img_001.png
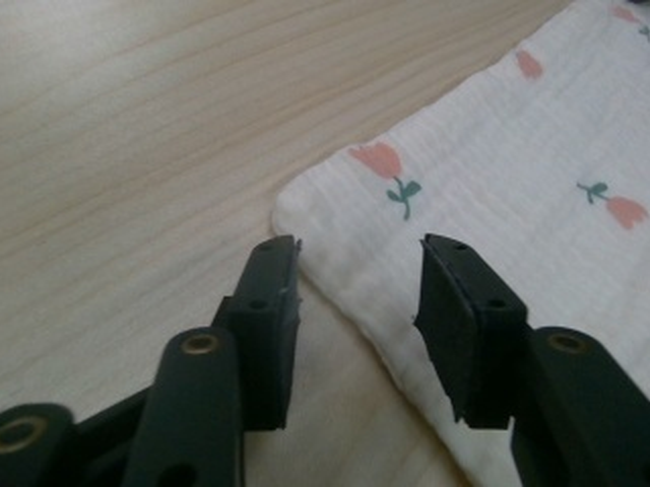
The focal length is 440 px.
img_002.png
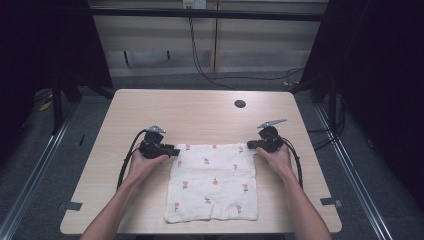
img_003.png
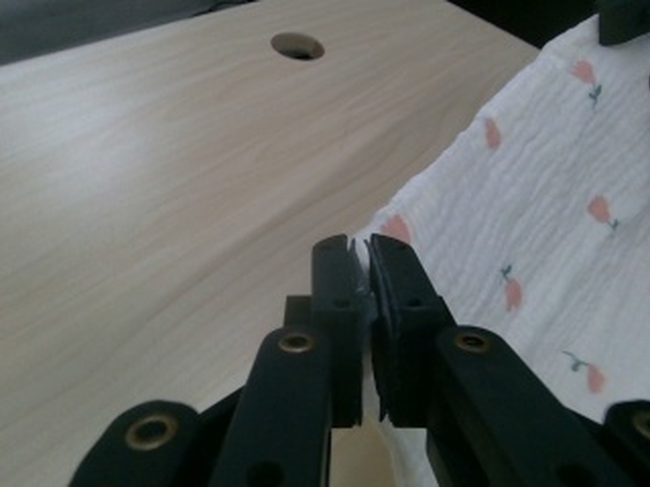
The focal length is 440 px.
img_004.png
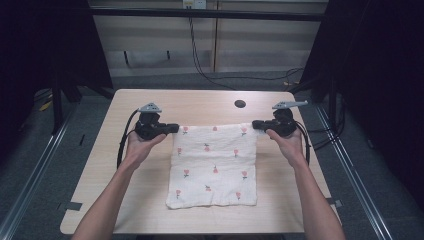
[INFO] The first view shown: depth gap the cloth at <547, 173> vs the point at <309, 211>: 35 mm
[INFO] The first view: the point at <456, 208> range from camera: 146 mm
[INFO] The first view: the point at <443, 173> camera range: 152 mm
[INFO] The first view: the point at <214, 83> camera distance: 143 mm
